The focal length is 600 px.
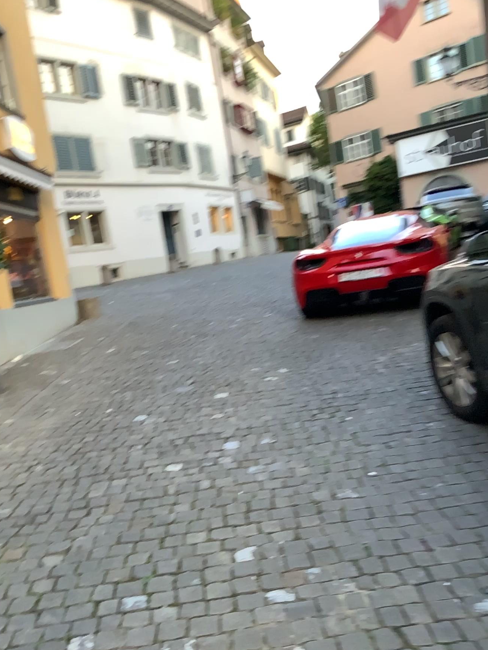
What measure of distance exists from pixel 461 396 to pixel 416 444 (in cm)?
45

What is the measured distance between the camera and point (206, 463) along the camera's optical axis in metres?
3.60

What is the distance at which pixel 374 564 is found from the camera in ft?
7.70

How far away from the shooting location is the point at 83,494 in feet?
11.1

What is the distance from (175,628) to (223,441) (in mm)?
1877

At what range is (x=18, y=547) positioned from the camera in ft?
9.40

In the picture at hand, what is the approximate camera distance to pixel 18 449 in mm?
4360

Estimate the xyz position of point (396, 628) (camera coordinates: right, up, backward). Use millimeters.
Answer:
(501, -999, -1965)

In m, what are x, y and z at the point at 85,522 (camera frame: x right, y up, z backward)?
(-0.81, -1.01, -3.03)

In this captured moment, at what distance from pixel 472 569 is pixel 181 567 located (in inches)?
45.1

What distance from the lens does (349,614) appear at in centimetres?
206

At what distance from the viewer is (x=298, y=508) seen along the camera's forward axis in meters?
2.88

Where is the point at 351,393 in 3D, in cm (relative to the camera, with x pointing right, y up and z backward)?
(81, -52, -453)

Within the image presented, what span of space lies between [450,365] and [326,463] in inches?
41.3

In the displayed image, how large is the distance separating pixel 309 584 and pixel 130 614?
0.68 meters

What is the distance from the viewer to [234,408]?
4.65 meters

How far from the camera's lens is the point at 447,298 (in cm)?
362
